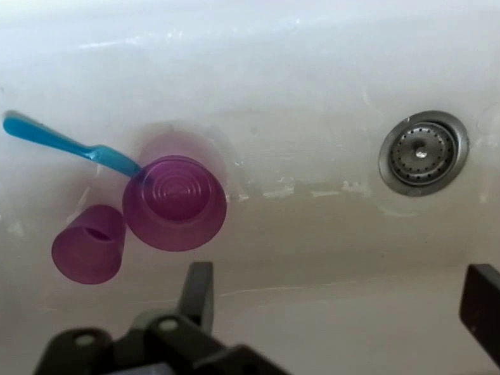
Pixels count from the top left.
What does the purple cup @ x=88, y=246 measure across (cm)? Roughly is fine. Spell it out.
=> Eight centimetres.
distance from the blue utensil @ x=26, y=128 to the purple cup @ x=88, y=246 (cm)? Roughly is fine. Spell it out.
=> Fifteen centimetres.
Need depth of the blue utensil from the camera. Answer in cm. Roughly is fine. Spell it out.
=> Fifty-two centimetres.
